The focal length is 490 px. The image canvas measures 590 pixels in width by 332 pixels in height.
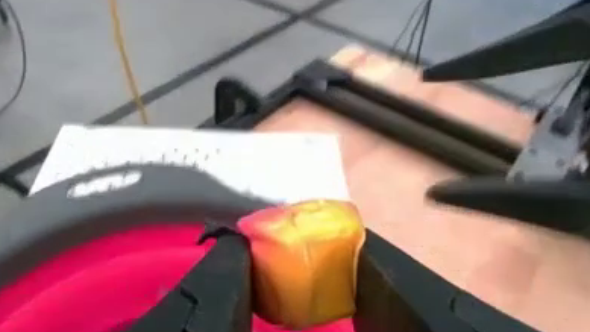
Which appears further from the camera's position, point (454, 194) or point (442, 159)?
point (442, 159)

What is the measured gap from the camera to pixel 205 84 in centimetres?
220.4

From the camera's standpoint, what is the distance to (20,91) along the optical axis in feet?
6.725

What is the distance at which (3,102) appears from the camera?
1.984 metres

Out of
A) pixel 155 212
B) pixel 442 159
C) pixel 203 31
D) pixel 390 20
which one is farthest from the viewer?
pixel 390 20

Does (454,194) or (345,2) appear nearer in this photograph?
(454,194)

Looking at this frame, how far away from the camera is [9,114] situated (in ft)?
6.321

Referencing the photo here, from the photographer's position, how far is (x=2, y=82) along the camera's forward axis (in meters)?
2.086

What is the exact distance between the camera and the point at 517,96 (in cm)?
233.9

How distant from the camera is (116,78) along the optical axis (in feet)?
7.192

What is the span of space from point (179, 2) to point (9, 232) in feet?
9.458

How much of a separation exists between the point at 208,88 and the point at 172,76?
20.0 cm

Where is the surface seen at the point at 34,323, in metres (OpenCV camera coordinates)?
(-0.109, 0.066, 0.196)

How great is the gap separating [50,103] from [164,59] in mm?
582

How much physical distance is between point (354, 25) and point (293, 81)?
2.223 metres

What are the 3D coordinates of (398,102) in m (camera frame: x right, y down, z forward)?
(0.133, -0.084, 0.651)

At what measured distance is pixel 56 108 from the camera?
1.980m

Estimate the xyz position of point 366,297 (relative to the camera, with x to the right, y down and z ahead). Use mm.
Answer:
(13, 24, 90)

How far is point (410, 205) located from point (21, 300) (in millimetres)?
414

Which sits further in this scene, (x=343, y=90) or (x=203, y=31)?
(x=203, y=31)

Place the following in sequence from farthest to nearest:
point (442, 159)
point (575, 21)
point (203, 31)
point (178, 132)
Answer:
point (203, 31)
point (442, 159)
point (178, 132)
point (575, 21)

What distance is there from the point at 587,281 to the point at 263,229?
0.491 m

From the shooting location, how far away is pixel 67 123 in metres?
1.917
